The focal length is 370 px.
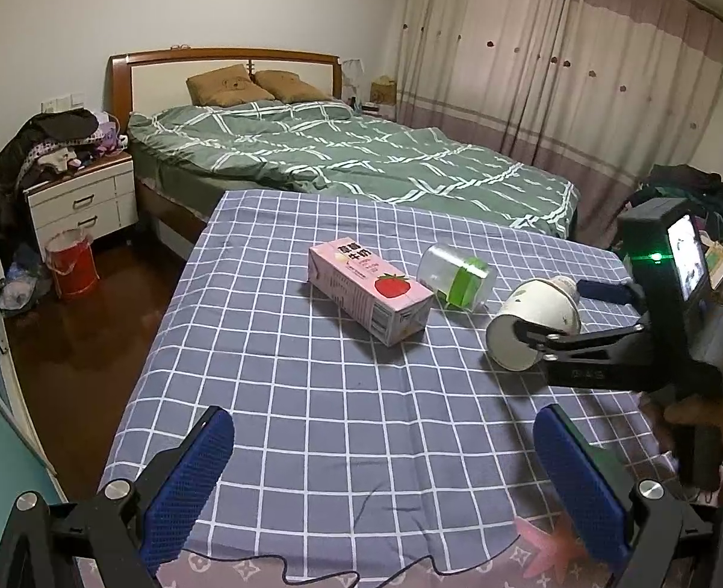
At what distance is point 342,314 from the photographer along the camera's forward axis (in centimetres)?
33.5

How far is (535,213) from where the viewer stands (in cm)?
122.1

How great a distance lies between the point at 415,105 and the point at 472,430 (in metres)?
3.393

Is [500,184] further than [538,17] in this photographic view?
No

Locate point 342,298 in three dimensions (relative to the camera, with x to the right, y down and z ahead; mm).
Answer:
(-17, 4, 333)

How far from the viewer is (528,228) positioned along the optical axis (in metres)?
1.040

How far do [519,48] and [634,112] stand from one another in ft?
3.485

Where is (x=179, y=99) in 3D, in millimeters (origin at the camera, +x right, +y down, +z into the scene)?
(-1094, -1165, 1795)

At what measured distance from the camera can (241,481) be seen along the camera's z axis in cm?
19.1

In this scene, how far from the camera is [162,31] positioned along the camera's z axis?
151.9cm

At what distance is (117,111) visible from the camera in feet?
4.946

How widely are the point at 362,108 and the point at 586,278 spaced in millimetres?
3186

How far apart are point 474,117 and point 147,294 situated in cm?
280.9

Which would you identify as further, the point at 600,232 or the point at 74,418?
the point at 600,232

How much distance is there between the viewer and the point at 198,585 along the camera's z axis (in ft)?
0.433

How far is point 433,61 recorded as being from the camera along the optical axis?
2816mm

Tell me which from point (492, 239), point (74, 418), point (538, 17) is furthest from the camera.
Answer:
point (538, 17)

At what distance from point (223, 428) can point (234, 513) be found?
0.110 m

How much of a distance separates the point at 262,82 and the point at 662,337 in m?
2.565

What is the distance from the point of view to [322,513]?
0.599ft

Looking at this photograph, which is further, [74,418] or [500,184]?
[500,184]

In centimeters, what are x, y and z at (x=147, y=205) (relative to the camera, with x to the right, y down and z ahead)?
(-105.8, -44.5, 157.3)

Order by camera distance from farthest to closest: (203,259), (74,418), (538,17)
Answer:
1. (538,17)
2. (74,418)
3. (203,259)
